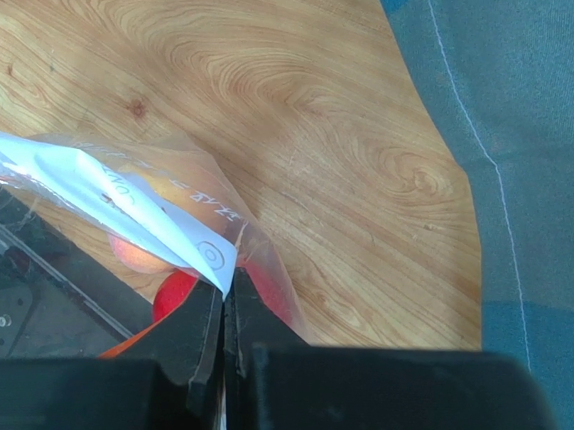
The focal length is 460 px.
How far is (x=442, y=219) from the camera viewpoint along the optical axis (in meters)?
0.277

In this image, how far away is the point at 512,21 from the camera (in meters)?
0.167

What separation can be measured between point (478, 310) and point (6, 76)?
389 millimetres

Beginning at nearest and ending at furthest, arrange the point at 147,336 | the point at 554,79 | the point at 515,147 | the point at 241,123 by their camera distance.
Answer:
1. the point at 147,336
2. the point at 554,79
3. the point at 515,147
4. the point at 241,123

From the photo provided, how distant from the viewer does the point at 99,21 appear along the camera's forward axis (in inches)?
13.08

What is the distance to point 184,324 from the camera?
0.093 metres

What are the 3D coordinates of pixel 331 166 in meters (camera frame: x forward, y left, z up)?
(0.291, -0.026, 0.030)

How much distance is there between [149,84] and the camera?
322 millimetres

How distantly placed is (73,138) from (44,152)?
24.1 cm

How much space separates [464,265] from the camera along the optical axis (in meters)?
0.274

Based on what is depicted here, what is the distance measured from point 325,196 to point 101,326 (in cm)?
19.6

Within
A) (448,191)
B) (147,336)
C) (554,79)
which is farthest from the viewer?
(448,191)

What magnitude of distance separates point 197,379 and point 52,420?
0.102 feet

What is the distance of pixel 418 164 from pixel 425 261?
57mm

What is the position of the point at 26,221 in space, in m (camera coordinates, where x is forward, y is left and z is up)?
(0.349, 0.213, -0.005)

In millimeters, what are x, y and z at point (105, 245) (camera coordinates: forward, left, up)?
(332, 138, -23)

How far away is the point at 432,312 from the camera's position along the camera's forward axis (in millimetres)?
278

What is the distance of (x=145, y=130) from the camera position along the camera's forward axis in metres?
0.323

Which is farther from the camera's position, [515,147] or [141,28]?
[141,28]

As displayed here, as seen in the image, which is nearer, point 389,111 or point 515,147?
point 515,147

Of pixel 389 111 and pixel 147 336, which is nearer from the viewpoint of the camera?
pixel 147 336

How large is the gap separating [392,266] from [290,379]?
25.8 centimetres

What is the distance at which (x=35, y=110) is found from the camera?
347 millimetres
